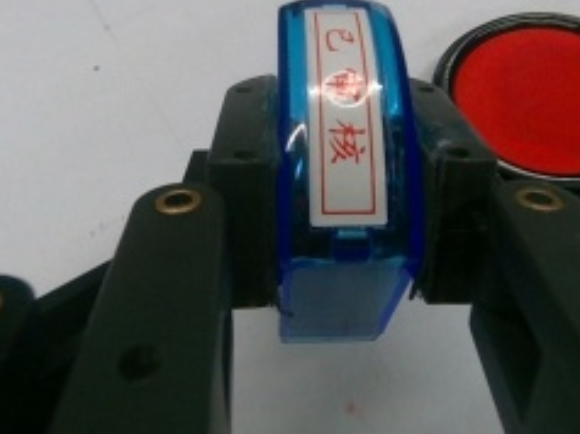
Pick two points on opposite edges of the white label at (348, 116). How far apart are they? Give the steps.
Real size ≈ 1.2 cm
Opposite edges: (310, 118), (381, 116)
Apparent size = √((381 - 310)² + (118 - 116)²) = 71 px
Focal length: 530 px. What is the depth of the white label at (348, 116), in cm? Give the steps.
Depth = focal length · real size / apparent size = 530 · 1.2 / 71 = 9.0 cm
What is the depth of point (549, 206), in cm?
7.8
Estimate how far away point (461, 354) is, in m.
0.135
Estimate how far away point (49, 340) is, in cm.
6.6
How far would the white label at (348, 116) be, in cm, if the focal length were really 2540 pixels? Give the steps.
Depth = focal length · real size / apparent size = 2540 · 1.2 / 71 = 42.9 cm
